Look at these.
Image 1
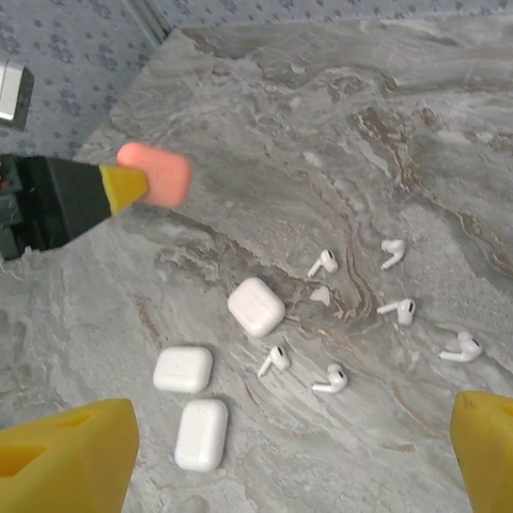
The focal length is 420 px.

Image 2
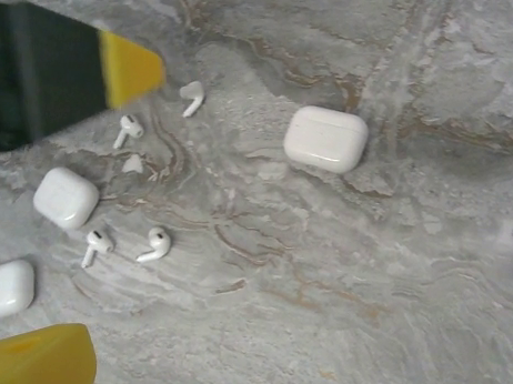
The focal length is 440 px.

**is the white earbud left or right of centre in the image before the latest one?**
right

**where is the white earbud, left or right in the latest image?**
left

